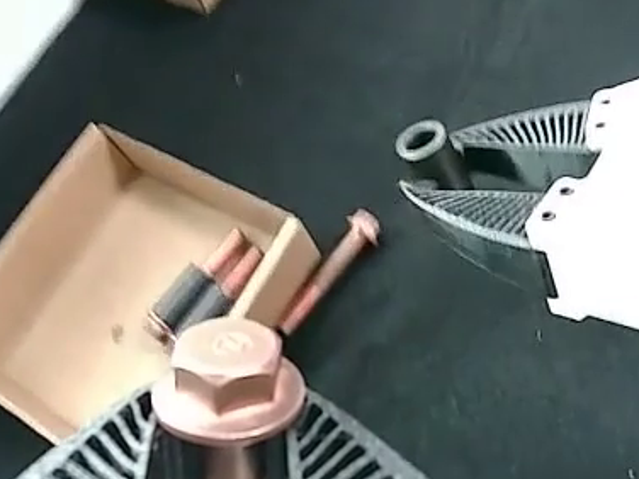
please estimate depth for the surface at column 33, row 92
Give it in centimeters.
Estimated at 60.3cm.
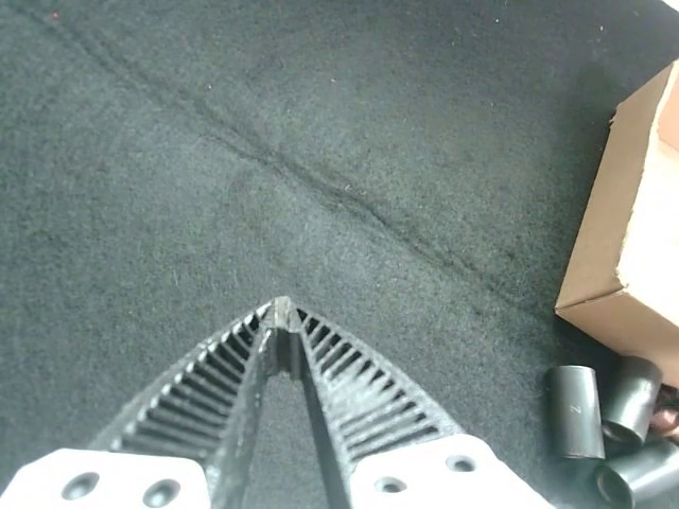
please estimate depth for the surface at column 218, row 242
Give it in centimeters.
Estimated at 17.3cm.
